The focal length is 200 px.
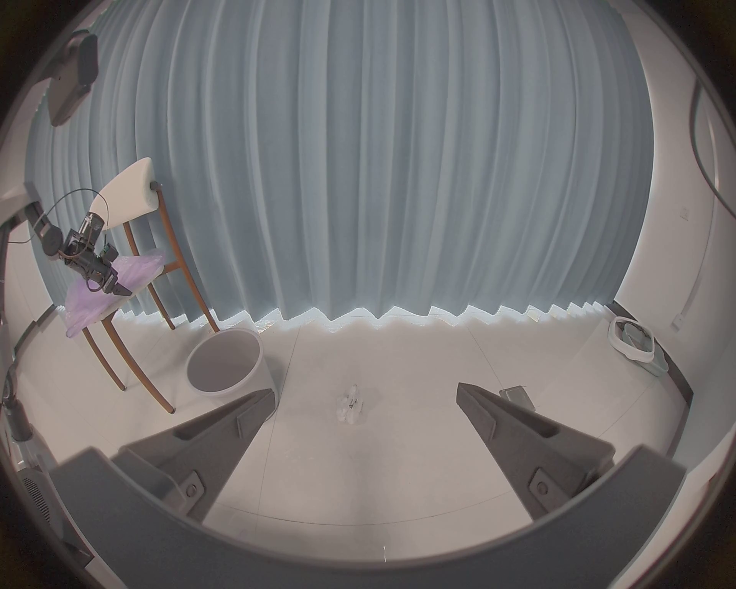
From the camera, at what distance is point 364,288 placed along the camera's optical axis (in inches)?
33.65

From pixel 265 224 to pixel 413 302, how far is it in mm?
684

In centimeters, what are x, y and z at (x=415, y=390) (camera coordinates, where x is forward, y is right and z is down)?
(61.9, 16.1, 31.8)

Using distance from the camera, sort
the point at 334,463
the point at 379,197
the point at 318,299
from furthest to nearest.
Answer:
the point at 318,299 → the point at 379,197 → the point at 334,463

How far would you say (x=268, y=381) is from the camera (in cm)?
50.3

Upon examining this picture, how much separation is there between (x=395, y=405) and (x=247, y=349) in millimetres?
497

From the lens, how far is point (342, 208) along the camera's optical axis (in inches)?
25.71

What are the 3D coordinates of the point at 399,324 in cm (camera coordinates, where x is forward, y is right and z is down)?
(90.4, 14.7, 13.4)

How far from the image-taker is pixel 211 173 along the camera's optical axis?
0.50 metres

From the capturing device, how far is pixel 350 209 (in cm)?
67.5

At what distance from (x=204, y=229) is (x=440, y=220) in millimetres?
933

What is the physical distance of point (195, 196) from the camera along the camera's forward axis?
0.56 metres

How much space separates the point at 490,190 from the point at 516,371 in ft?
2.24

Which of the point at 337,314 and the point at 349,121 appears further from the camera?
the point at 337,314

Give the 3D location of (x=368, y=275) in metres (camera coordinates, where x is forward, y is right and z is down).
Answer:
(0.813, 0.003, -0.083)

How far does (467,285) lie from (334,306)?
0.58 meters

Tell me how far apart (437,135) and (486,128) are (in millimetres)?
178

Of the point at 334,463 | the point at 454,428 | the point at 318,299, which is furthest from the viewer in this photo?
the point at 318,299

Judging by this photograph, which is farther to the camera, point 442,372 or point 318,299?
point 318,299

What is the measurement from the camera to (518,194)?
579 mm

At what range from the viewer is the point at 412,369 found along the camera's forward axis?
69.1 centimetres

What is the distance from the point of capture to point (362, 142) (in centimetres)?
55.3

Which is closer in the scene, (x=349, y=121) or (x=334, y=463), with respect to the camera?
(x=334, y=463)
